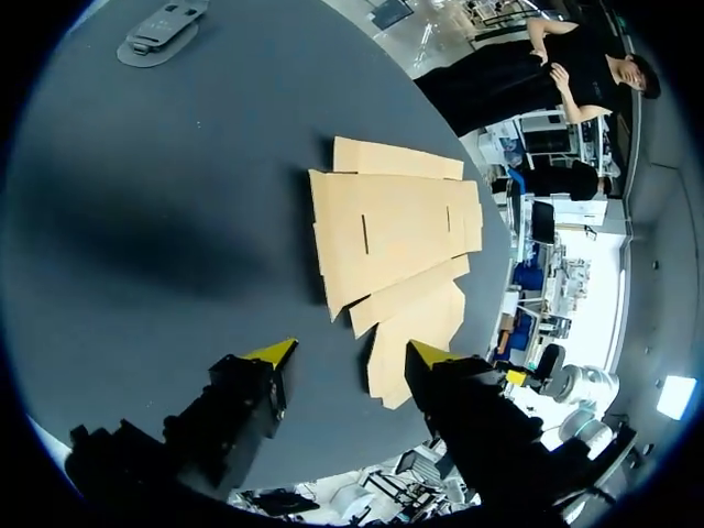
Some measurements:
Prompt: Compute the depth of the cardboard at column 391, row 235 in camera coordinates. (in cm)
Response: 28.1 centimeters

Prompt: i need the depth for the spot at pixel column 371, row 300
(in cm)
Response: 26.7 centimeters

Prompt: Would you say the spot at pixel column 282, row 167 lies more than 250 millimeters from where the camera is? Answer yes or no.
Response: no

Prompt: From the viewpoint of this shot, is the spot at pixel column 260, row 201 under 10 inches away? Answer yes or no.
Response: yes

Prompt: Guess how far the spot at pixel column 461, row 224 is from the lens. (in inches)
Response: 15.4 inches

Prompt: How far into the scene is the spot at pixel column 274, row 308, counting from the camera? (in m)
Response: 0.197 meters

